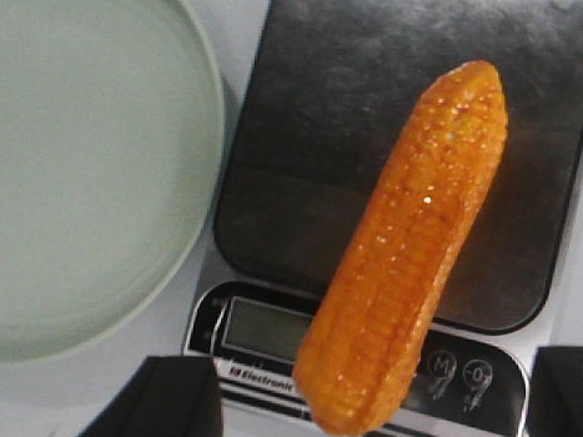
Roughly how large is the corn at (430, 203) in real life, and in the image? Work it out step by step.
True span ≈ 13.6 cm
Endpoints: (325, 430), (494, 69)
Span in pixels = sqrt((494 - 325)^2 + (430 - 69)^2) = 399 px
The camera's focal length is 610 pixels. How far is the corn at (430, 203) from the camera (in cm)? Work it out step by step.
Depth = focal length * true span / span in pixels = 610 * 13.6 / 399 = 20.8 cm
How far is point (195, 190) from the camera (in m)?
0.281
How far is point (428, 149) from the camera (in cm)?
20.7
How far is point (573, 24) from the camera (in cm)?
24.1
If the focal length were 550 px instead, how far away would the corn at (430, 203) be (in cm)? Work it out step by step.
Depth = focal length * true span / span in pixels = 550 * 13.6 / 399 = 18.7 cm
